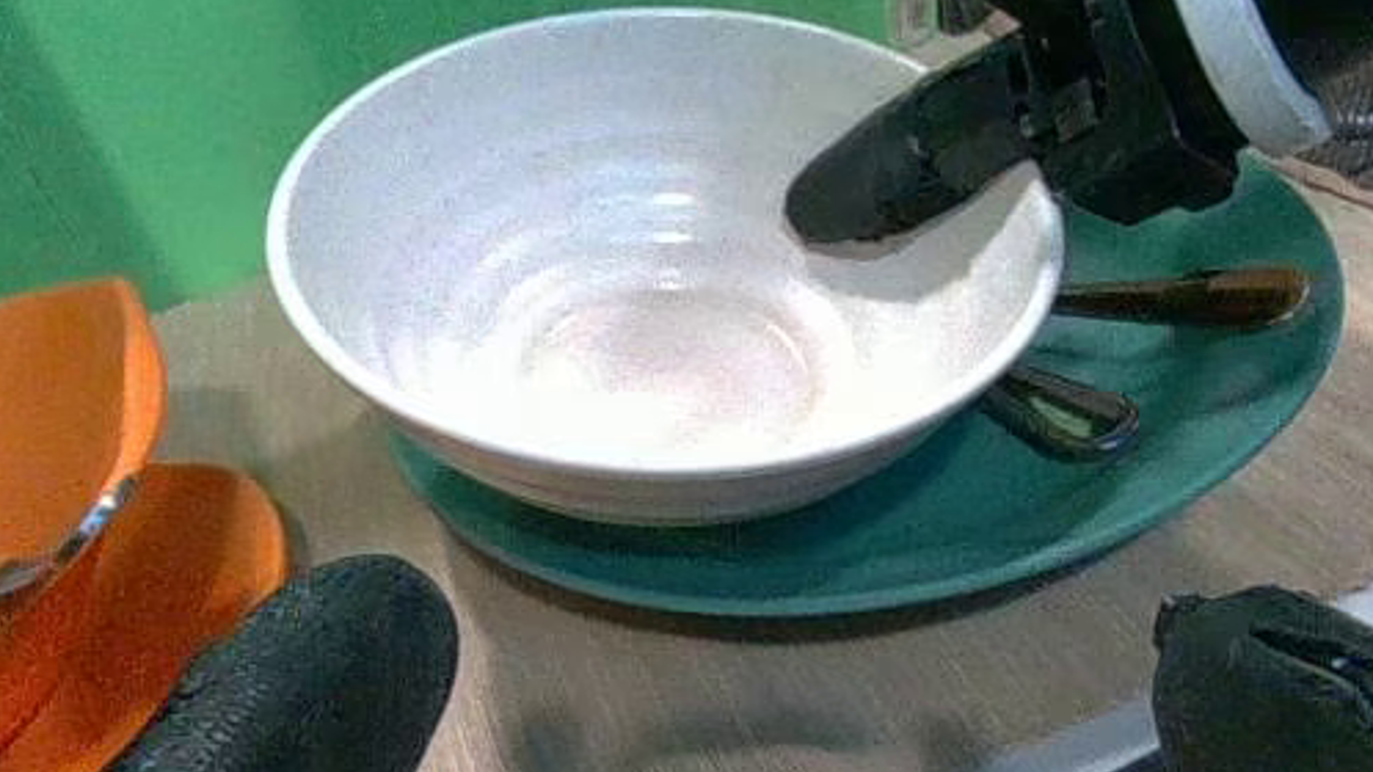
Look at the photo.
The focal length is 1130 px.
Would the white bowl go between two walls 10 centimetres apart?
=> No.
